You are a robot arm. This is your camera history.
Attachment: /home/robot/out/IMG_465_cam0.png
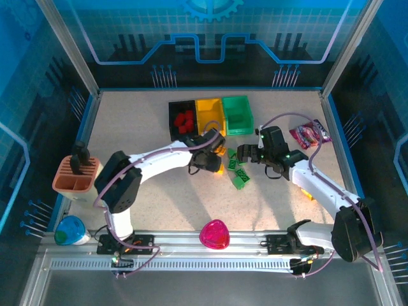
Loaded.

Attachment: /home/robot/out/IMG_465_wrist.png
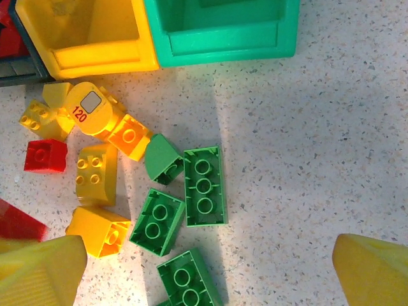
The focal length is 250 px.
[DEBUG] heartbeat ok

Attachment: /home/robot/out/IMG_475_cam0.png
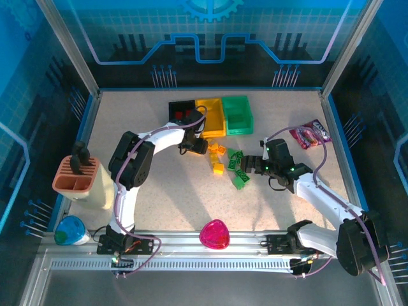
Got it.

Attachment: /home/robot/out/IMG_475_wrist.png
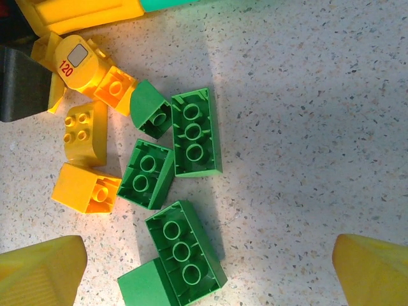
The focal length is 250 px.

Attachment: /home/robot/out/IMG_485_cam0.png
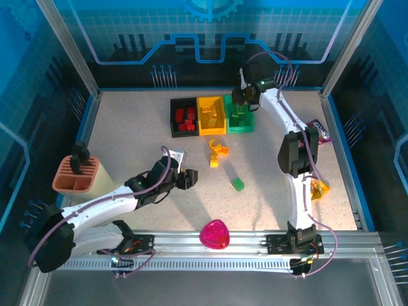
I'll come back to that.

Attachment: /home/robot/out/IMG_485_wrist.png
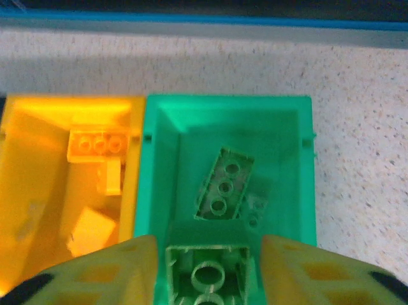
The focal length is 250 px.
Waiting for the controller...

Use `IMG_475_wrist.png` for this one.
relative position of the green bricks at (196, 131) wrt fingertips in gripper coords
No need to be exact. 0 inches left / 0 inches up / 5 inches forward.
